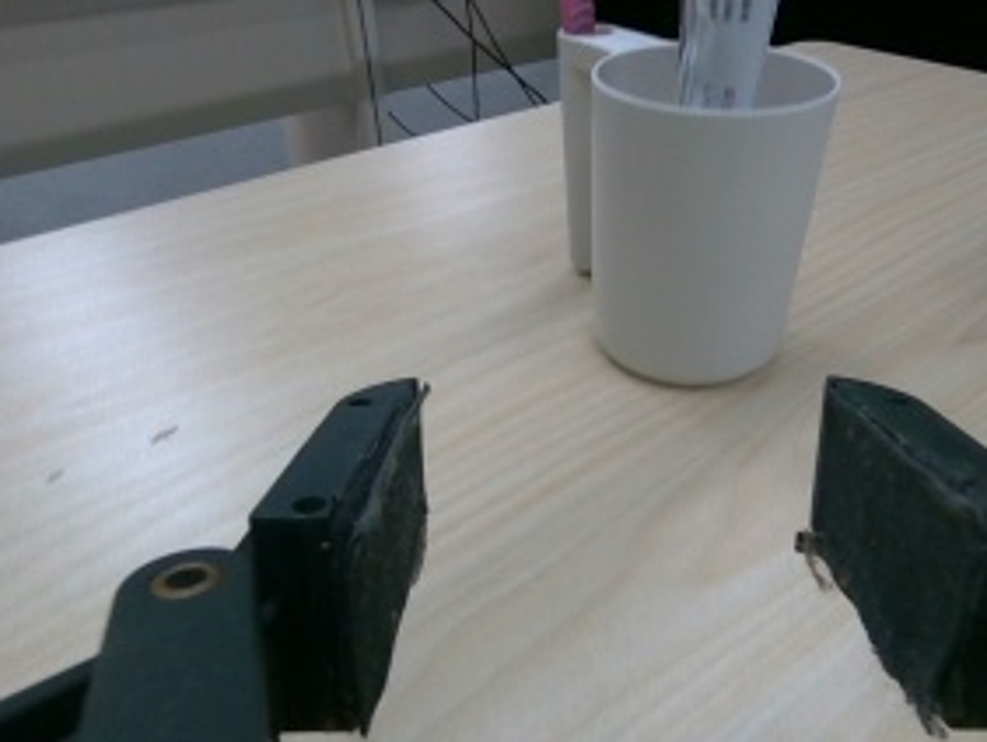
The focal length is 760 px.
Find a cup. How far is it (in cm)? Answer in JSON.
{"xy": [701, 173], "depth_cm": 21.5}
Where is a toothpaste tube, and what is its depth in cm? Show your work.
Pixel: (715, 54)
Edges: (684, 33), (768, 33)
Apparent size = 768 - 684 = 84 px
Physical size: about 2.2 cm
Distance = focal length * physical size / apparent size = 760 * 2.2 / 84 = 19.9 cm
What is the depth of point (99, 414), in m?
0.251
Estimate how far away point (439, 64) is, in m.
1.379
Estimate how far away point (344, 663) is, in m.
0.070
